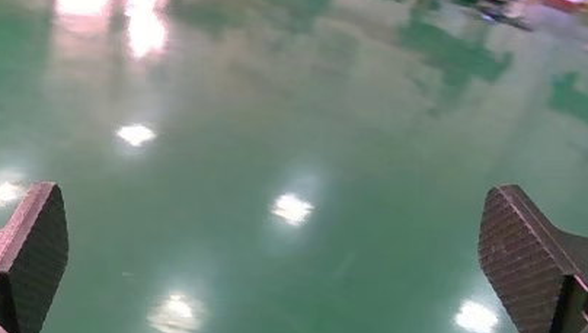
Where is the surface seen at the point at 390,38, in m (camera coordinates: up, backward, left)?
(0.766, -3.869, -0.568)

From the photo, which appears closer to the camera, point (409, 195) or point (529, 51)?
point (409, 195)

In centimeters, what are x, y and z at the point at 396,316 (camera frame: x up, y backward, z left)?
(-43.0, -186.0, -28.9)

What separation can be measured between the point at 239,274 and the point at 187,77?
3.895ft

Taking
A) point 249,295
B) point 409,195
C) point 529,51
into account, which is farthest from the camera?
point 529,51

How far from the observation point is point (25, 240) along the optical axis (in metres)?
0.116

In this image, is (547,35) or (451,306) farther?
(547,35)

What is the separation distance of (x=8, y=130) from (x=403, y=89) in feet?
6.475

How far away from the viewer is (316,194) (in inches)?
89.16

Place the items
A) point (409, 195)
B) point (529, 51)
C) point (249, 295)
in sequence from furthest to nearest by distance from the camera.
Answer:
point (529, 51) > point (409, 195) > point (249, 295)

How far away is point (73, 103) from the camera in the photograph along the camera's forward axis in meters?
2.303

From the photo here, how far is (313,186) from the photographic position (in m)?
2.307

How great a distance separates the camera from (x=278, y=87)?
9.548ft

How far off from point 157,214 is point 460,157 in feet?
4.788

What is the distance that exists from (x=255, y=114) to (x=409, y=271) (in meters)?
0.962

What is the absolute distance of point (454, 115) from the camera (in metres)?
3.208

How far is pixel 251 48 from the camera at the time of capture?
3.181m

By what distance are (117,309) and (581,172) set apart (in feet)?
7.892

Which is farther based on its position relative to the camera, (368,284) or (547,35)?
(547,35)

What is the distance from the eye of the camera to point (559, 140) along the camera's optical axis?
3.399 meters

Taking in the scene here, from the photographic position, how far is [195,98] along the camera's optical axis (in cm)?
261.2

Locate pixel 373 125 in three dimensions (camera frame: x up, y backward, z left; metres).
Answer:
(0.179, -2.843, -0.341)

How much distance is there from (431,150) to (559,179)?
0.665 metres
